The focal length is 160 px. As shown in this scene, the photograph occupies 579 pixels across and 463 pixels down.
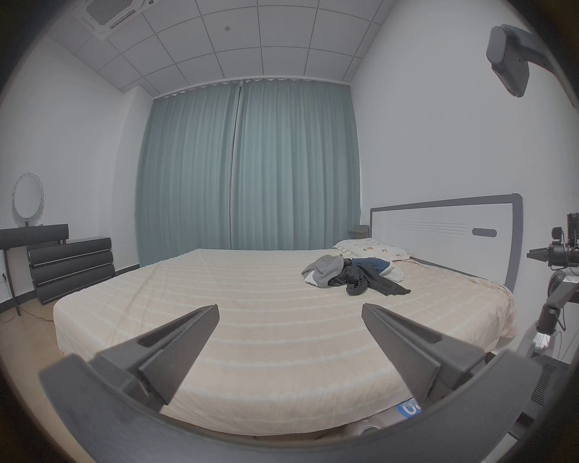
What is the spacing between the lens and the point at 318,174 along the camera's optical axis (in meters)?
1.92

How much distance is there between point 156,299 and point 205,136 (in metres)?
2.13

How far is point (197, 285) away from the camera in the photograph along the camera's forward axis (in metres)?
0.67

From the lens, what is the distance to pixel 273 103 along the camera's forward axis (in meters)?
1.81

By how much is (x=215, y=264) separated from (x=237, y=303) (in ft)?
1.90

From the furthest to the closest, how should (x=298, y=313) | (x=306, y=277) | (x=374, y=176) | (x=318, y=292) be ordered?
(x=374, y=176) → (x=306, y=277) → (x=318, y=292) → (x=298, y=313)

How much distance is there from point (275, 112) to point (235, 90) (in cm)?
76.5

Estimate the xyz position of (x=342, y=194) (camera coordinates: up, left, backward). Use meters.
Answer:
(0.481, -0.712, -1.968)

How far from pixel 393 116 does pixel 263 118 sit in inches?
62.17

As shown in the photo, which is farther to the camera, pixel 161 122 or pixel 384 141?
pixel 161 122

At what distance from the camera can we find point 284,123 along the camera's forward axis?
1.84 meters

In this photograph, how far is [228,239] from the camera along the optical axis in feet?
6.21

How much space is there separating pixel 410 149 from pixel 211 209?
2.21m

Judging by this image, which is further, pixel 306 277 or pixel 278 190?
pixel 278 190

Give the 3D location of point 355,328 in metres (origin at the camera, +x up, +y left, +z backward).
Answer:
(-0.287, -0.199, -0.393)

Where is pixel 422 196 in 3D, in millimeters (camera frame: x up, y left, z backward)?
(265, -1014, -941)

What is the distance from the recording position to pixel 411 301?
48.6cm

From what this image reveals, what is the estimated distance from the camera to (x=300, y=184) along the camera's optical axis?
1907 millimetres

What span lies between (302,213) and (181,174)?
172.3cm

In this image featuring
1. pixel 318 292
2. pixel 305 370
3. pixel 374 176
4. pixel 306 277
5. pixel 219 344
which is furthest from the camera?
pixel 374 176

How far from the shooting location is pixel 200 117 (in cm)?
176.4

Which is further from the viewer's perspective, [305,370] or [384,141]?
[384,141]

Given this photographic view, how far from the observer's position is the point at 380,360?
0.856ft
